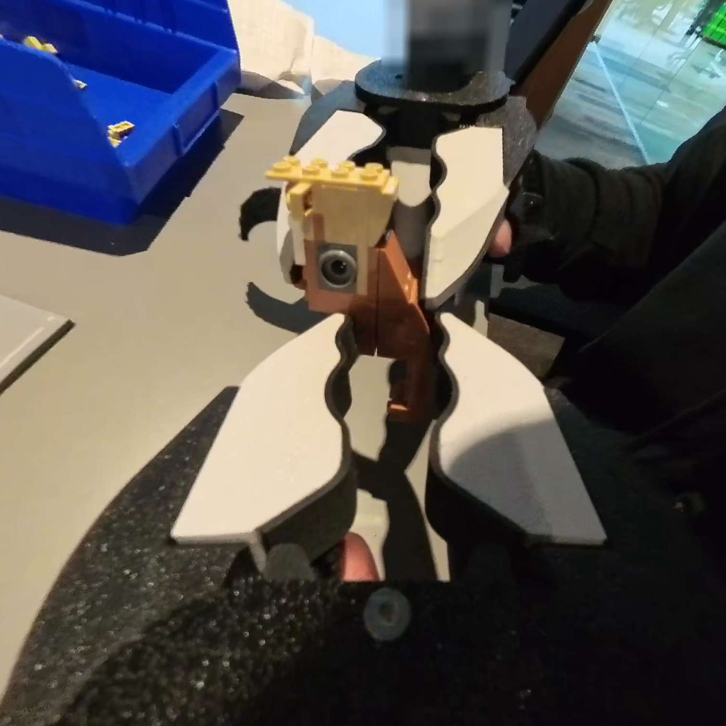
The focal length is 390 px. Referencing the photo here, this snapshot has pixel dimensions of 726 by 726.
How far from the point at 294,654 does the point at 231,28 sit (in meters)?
0.433

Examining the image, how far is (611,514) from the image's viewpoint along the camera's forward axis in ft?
0.206

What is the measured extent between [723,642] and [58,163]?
12.80 inches

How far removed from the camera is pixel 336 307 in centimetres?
12.7

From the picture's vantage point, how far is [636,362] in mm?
212

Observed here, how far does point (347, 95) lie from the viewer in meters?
0.181

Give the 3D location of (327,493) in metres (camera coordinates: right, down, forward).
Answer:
(-0.006, 0.023, 0.070)

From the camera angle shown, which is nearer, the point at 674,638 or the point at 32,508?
the point at 674,638

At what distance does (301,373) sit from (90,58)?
17.35 inches

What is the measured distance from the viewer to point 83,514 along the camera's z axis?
6.98 inches

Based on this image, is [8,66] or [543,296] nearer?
[8,66]

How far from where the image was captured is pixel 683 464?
0.165 metres

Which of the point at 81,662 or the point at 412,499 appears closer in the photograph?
the point at 81,662

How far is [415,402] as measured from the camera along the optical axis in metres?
0.136

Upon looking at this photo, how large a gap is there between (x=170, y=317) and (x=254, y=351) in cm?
5.3

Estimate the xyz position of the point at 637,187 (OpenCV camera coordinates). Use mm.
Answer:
(210, -134, 276)

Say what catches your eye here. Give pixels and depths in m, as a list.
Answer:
- grey table (131, 340): 0.227 m
- small lego assembly (345, 208): 0.106 m

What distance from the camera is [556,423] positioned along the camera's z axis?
8.1cm
